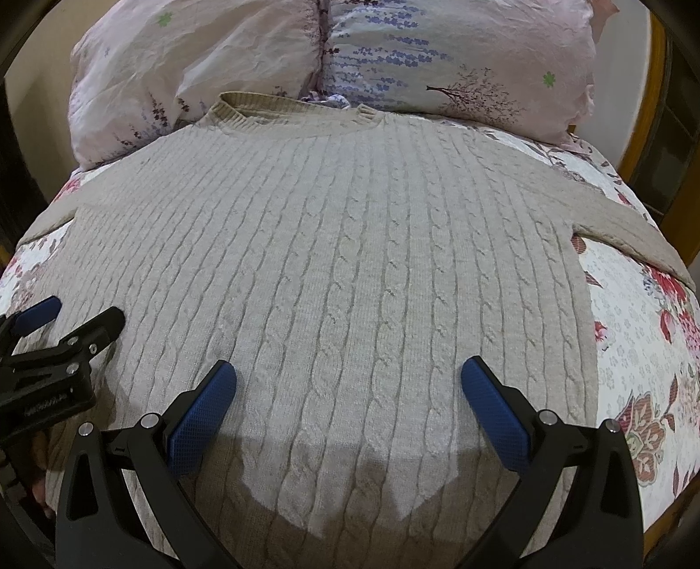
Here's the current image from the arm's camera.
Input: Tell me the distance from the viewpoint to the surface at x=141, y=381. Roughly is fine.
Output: 10 centimetres.
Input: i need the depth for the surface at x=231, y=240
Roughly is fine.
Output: 16 centimetres.
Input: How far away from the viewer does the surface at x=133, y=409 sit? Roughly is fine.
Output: 9 centimetres.
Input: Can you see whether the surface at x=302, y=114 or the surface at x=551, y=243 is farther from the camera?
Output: The surface at x=302, y=114.
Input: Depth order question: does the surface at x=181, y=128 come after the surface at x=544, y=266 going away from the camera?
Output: Yes.
